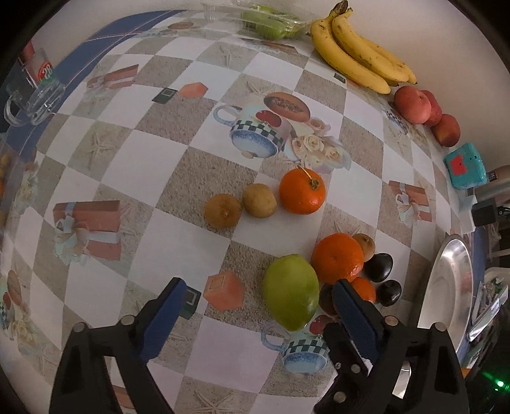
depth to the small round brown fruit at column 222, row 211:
128 mm
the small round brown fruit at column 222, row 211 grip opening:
25 mm
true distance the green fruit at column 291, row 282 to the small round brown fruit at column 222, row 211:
63 mm
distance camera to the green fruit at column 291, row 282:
117 mm
